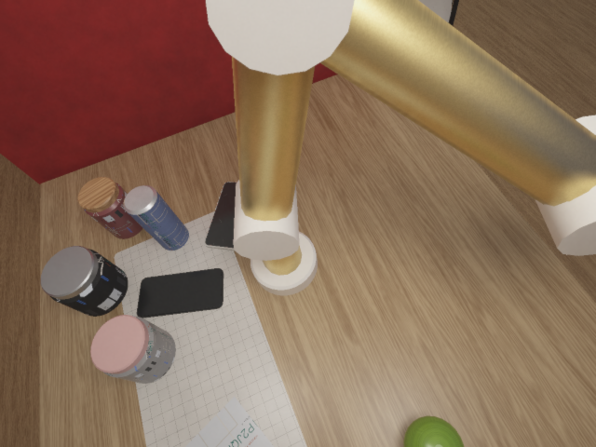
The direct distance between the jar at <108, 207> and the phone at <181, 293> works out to 18.5 cm.
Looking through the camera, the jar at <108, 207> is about 59.7 cm away.
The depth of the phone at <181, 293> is 59.9 cm.
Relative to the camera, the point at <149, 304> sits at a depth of 59.7 cm.
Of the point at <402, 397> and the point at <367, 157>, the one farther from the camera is the point at <367, 157>.
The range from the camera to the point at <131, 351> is 47.0 cm.
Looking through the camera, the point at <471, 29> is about 200.9 cm away.
